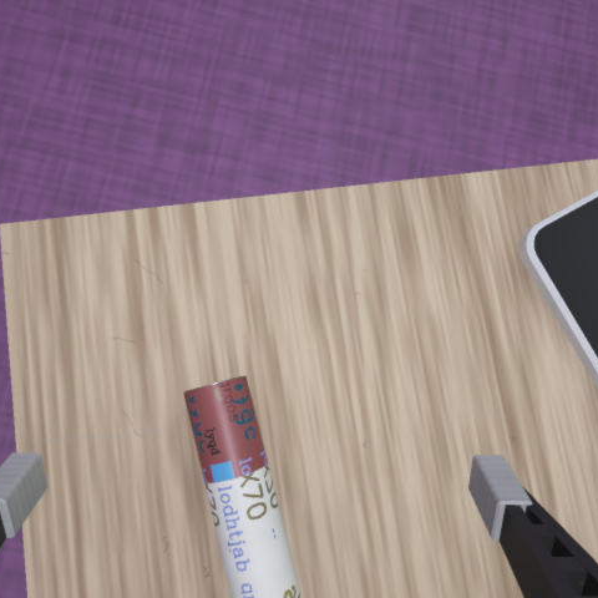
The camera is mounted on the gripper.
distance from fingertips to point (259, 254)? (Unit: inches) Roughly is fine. About 3 inches
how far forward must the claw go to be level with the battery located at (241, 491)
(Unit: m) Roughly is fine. About 0.02 metres
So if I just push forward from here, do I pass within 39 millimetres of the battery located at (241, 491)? Yes
